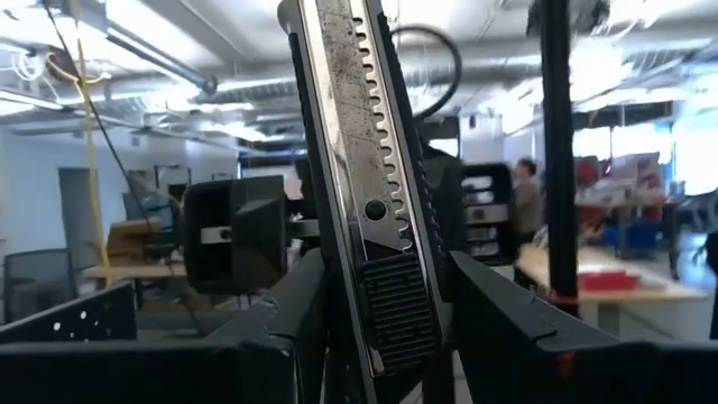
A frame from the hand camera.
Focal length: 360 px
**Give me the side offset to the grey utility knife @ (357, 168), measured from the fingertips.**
left by 0.4 in

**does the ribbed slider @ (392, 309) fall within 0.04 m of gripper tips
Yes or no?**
yes

